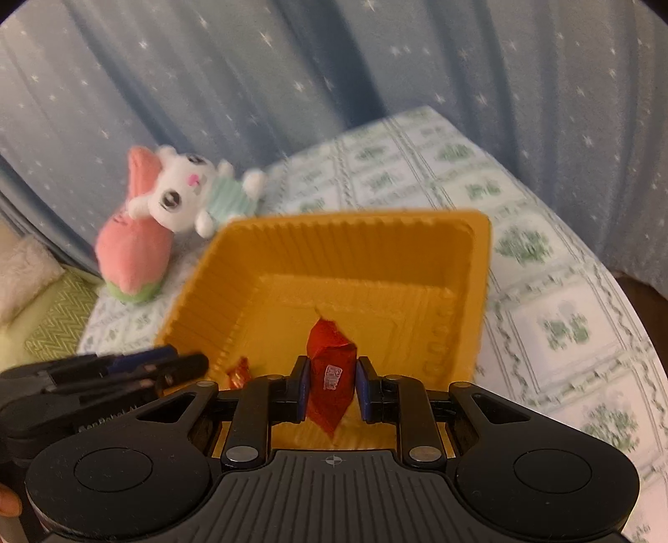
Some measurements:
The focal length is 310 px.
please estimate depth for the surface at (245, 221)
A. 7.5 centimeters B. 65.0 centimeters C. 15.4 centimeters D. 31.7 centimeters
D. 31.7 centimeters

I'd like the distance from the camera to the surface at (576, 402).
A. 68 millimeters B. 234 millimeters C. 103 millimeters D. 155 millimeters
D. 155 millimeters

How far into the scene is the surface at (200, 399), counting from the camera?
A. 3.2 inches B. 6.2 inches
A. 3.2 inches

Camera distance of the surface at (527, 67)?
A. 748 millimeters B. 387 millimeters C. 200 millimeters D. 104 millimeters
B. 387 millimeters

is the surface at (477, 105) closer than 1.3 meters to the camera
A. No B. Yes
B. Yes

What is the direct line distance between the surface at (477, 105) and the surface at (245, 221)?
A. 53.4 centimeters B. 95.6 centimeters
A. 53.4 centimeters

